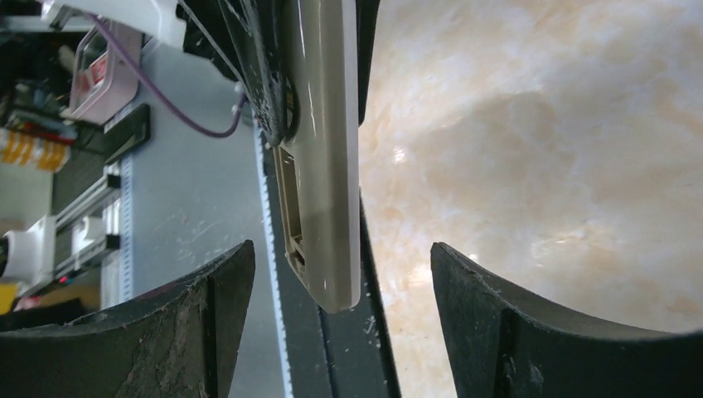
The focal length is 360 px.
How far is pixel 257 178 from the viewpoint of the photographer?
0.458 metres

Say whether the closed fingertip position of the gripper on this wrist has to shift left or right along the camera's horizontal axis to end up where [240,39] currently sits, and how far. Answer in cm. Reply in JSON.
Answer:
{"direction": "left", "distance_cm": 3.3}

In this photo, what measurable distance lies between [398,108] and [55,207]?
4.297 m

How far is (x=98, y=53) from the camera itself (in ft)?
2.664

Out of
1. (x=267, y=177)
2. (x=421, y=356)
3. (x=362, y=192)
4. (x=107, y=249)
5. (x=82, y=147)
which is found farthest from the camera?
(x=82, y=147)

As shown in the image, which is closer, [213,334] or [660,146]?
[213,334]

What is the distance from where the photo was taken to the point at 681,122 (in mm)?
227

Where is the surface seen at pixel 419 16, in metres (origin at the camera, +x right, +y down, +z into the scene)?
(0.068, -0.183, 0.354)

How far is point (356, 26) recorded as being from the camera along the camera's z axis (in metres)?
0.114

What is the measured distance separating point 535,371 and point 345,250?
81 mm

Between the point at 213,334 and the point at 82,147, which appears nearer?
the point at 213,334

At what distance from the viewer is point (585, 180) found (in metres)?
0.253

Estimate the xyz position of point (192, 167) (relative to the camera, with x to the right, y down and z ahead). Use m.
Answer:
(-0.245, -0.052, 0.551)

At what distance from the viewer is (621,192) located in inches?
9.46

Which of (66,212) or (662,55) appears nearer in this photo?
(662,55)

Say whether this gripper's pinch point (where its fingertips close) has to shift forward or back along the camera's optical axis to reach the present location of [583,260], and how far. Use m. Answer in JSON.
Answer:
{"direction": "forward", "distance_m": 0.098}

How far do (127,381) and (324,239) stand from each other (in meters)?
0.080

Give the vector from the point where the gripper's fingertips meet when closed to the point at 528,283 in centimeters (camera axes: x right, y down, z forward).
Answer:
(13.6, 4.1, 11.6)

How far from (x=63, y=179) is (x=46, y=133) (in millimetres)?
542

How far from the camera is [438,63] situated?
33.5 centimetres

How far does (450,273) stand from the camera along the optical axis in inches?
4.79

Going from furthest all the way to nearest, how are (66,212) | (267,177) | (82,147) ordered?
(82,147) → (66,212) → (267,177)

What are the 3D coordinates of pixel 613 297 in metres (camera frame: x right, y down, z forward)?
(0.174, 0.064, 0.235)

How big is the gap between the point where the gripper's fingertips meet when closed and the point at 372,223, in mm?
205

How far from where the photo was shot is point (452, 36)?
1.084 ft

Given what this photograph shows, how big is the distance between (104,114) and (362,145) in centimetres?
66.6

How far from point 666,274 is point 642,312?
2.8cm
